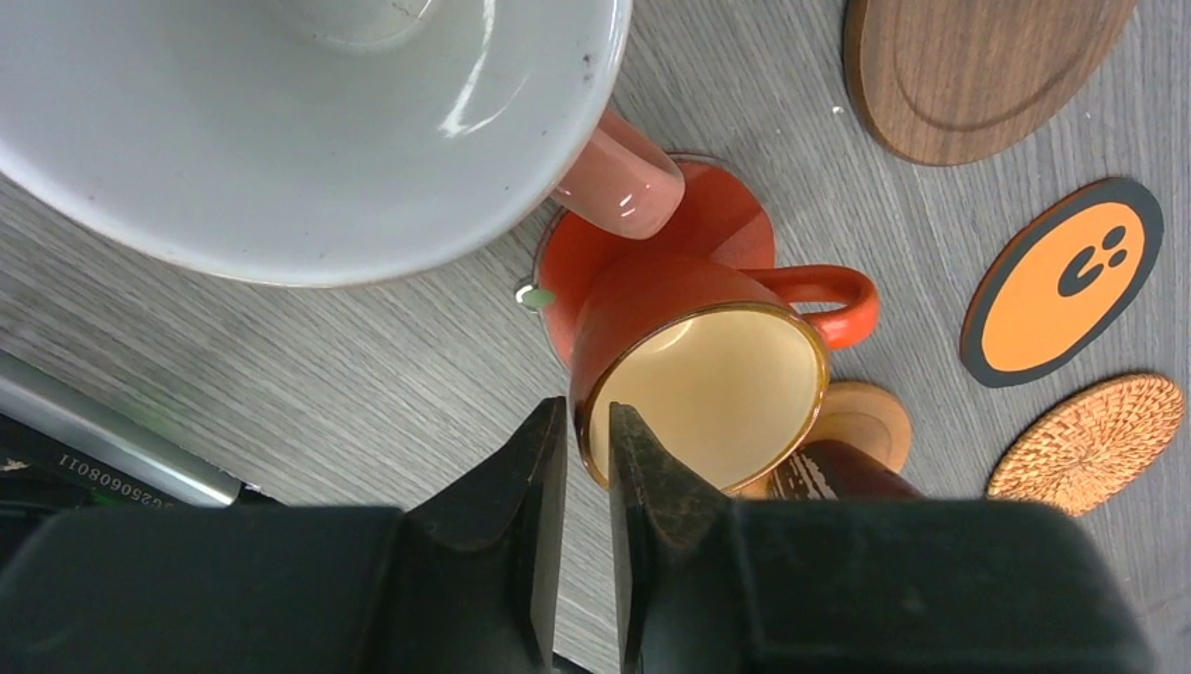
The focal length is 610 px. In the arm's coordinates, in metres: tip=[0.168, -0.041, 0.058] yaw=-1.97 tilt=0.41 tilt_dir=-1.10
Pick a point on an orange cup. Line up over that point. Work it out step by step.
Orange cup: pixel (704, 381)
Spot straight below the gripper: (544, 322)
Error right in the picture: about 0.034 m
Error up in the picture: about 0.002 m
Picture right, in the arm's axes = (cos(yaw), sin(yaw)) = (cos(-1.97), sin(-1.97)) = (-0.389, -0.921)
Picture up, in the arm's axes = (-sin(yaw), cos(yaw)) = (0.921, -0.389)
Move = error right * picture right + error up * picture up = 0.034 * (-0.389, -0.921) + 0.002 * (0.921, -0.389) = (-0.011, -0.032) m
Target = tip + move = (0.168, -0.041) + (-0.011, -0.032) = (0.157, -0.073) m
Length of the move = sqrt((-0.011)^2 + (-0.032)^2) = 0.034 m
Lined up to begin with (within 0.02 m)? 0.034 >= 0.02, so no
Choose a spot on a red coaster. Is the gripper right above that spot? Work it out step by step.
Red coaster: pixel (716, 216)
Spot straight below the gripper: (544, 322)
Error right in the picture: about 0.052 m
Error up in the picture: about 0.031 m
Picture right, in the arm's axes = (cos(yaw), sin(yaw)) = (cos(-1.97), sin(-1.97)) = (-0.389, -0.921)
Picture up, in the arm's axes = (-sin(yaw), cos(yaw)) = (0.921, -0.389)
Move = error right * picture right + error up * picture up = 0.052 * (-0.389, -0.921) + 0.031 * (0.921, -0.389) = (0.008, -0.060) m
Target = tip + move = (0.168, -0.041) + (0.008, -0.060) = (0.176, -0.101) m
Length of the move = sqrt(0.008^2 + (-0.060)^2) = 0.061 m
Lined up (within 0.02 m)? 0.061 >= 0.02, so no
